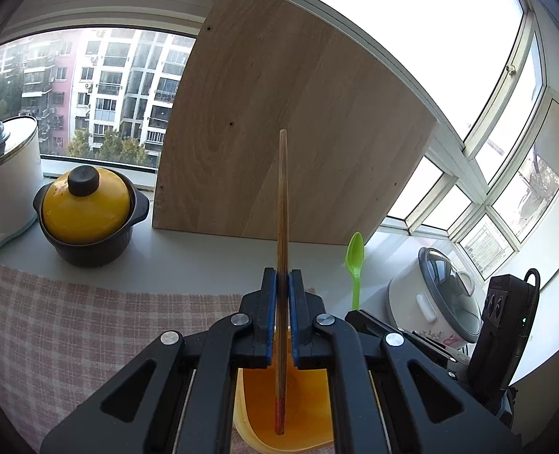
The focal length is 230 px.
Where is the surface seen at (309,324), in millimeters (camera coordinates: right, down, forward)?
(11, 37, 78)

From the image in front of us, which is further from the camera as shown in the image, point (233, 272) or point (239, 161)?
point (233, 272)

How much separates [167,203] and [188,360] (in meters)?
0.323

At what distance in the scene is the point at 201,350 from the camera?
0.213 feet

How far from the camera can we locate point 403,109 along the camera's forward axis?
0.359 metres

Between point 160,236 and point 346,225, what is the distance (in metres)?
0.410

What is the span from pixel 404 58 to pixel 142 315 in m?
0.734

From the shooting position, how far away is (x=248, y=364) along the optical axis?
0.214ft

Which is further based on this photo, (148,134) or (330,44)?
(148,134)

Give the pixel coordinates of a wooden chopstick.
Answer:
(282, 222)

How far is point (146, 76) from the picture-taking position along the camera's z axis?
279 millimetres

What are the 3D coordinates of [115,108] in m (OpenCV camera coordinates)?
(-0.314, -0.220, 0.297)

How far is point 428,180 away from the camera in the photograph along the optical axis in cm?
75.3

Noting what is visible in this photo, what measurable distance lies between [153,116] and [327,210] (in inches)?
16.03

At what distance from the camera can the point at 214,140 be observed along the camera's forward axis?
297 millimetres

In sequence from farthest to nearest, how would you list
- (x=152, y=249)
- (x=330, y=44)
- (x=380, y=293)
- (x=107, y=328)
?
(x=380, y=293) → (x=152, y=249) → (x=330, y=44) → (x=107, y=328)

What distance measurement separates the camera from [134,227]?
0.332 meters

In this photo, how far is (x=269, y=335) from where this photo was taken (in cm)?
7.3
